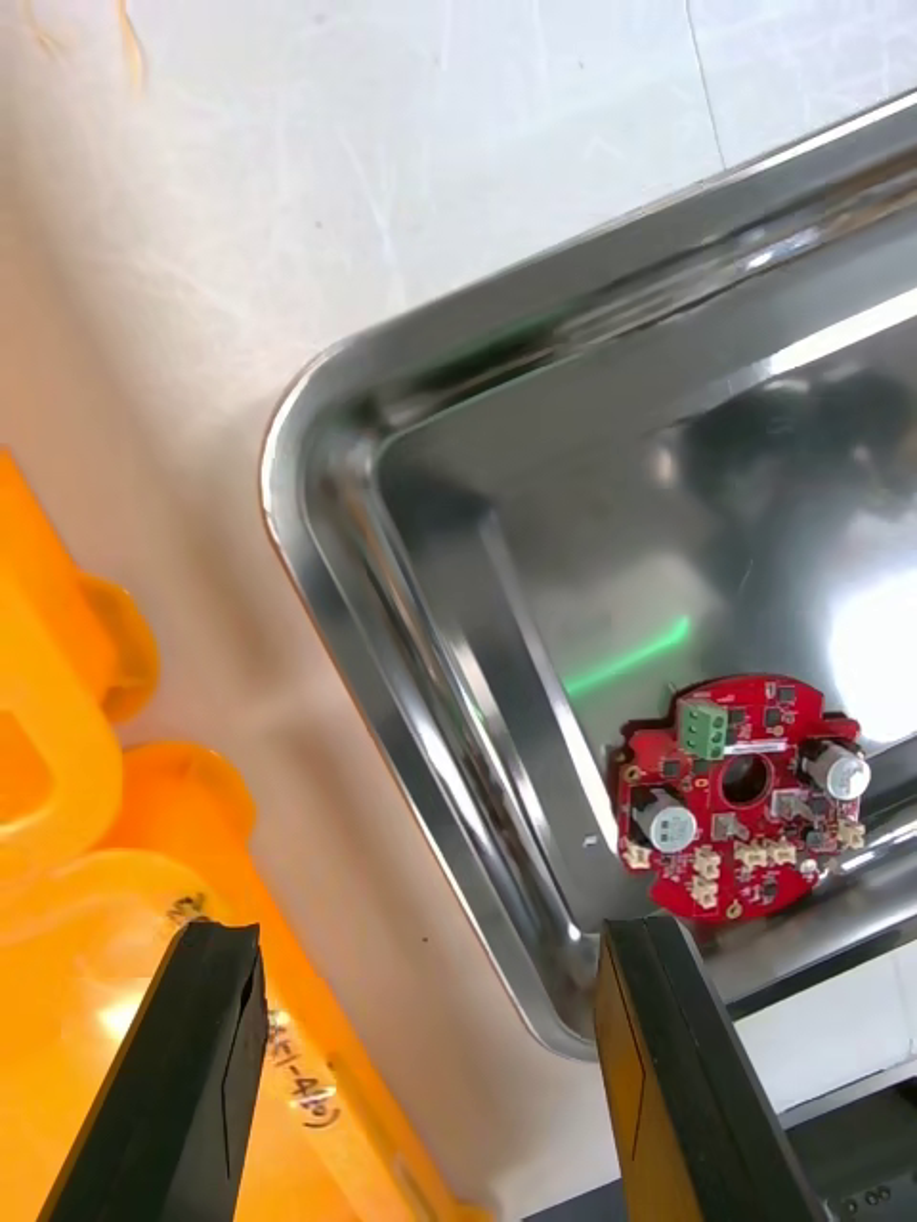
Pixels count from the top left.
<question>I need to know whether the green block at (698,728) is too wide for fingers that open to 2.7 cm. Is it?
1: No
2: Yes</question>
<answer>1: No</answer>
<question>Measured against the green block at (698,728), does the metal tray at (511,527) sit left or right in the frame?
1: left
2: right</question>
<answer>1: left</answer>
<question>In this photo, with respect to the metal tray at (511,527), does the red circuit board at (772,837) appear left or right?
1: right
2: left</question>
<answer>1: right</answer>
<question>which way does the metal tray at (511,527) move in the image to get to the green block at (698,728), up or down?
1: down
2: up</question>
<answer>1: down</answer>
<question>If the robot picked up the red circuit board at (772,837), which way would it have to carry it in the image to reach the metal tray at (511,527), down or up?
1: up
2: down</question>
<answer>1: up</answer>
